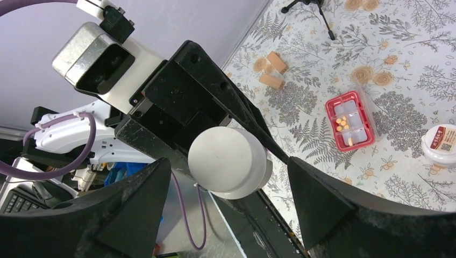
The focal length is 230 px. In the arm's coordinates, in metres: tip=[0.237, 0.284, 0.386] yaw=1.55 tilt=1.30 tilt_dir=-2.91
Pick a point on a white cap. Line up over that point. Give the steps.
White cap: at (230, 166)
Going straight down, the gripper lands at: (228, 160)
Error right in the image ≈ 0.009 m
Error up in the image ≈ -0.007 m
Image right, in the arm's axes = (cos(yaw), sin(yaw)) = (cos(1.55), sin(1.55)) = (0.021, 1.000)
Image up, in the arm's axes = (-sin(yaw), cos(yaw)) = (-1.000, 0.021)
Move = error right × image right + error up × image up = 0.009 × (0.021, 1.000) + (-0.007) × (-1.000, 0.021) = (0.007, 0.009) m
New position = tip + move = (0.237, 0.284) + (0.007, 0.009) = (0.244, 0.293) m
Distance to move = √(0.007² + 0.009²) = 0.011 m
Lined up before moving (within 0.02 m)? 0.011 < 0.02, so yes
